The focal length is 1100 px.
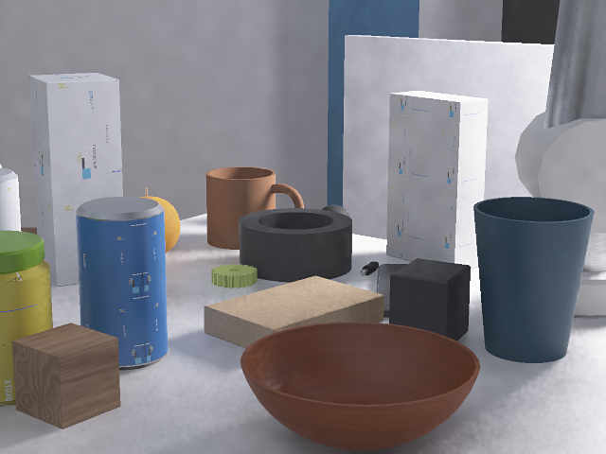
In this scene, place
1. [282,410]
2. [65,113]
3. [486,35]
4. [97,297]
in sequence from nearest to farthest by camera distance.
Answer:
[282,410]
[97,297]
[65,113]
[486,35]

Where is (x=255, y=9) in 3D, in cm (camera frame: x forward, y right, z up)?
(360.9, -15.7, 71.2)

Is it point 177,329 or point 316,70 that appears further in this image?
point 316,70

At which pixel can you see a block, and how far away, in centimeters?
(66,375), 72.3 centimeters

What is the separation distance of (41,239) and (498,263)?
0.339m

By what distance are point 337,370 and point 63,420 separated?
0.192 metres

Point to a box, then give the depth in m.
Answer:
(72, 158), 1.024 m

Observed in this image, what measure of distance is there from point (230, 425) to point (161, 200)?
445mm

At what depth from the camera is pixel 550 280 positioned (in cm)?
82.7

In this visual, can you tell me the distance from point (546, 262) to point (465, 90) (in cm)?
67.1

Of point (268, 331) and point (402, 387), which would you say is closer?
point (402, 387)

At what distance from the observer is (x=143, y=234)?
0.811 meters

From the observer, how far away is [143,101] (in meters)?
3.698

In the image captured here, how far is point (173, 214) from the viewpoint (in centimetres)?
113.7

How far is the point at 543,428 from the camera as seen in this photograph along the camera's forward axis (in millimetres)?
731

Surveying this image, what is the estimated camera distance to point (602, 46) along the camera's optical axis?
3.044ft

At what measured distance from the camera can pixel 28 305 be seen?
0.754 m

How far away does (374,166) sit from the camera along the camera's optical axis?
5.143ft

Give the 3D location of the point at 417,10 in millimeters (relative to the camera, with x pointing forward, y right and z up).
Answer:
(3134, 325, 616)
